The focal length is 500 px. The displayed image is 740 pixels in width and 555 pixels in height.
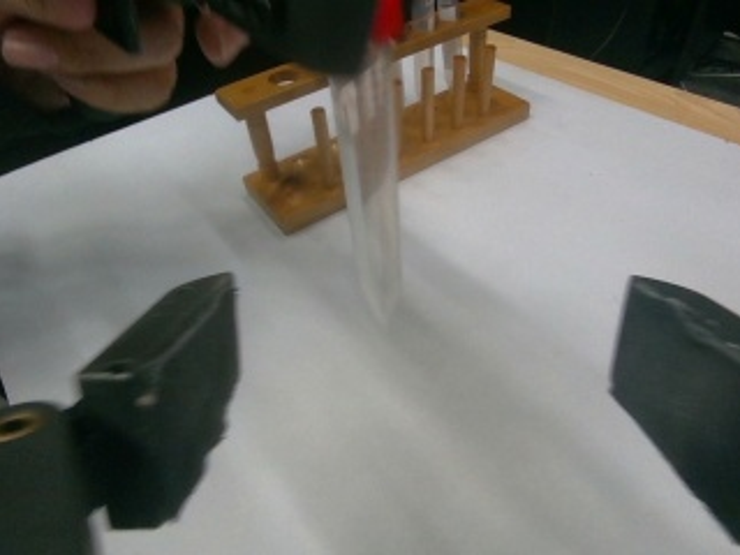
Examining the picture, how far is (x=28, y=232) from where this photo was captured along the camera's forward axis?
0.382 m

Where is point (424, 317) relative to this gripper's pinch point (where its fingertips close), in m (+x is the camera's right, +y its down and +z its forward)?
(0.022, 0.017, 0.180)

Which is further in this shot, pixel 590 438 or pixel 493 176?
pixel 493 176

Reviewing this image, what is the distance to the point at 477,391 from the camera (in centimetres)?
25.6

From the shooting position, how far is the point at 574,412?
244mm

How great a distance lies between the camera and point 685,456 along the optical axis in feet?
0.249

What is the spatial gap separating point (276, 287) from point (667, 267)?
24.1 centimetres

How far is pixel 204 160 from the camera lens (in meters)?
0.434

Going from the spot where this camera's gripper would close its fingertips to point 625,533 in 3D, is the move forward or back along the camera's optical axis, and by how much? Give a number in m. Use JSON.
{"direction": "forward", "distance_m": 0.093}

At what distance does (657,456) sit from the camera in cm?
22.5

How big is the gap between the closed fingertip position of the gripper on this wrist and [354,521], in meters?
0.146

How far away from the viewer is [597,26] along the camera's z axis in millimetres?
1379

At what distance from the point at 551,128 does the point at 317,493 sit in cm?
34.3

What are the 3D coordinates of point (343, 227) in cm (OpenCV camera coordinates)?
(-1.8, -3.5, 35.3)

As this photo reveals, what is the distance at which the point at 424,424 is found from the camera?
247 millimetres

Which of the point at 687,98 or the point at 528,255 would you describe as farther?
the point at 687,98

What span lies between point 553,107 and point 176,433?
450 mm

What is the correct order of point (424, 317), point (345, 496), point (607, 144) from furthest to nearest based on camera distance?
point (607, 144)
point (424, 317)
point (345, 496)

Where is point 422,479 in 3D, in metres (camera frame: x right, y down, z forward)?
(0.024, 0.092, 0.228)

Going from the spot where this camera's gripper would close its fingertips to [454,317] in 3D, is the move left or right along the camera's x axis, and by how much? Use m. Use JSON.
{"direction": "right", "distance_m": 0.039}

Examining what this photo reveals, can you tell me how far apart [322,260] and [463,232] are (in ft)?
0.318

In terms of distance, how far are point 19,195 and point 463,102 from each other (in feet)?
1.219

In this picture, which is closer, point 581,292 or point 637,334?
point 637,334

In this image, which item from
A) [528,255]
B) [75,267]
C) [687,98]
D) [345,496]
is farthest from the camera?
[687,98]

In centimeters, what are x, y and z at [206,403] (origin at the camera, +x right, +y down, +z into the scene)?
(-2.7, 2.1, 8.2)

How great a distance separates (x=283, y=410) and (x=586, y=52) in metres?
1.523

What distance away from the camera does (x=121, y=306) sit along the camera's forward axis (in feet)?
1.049
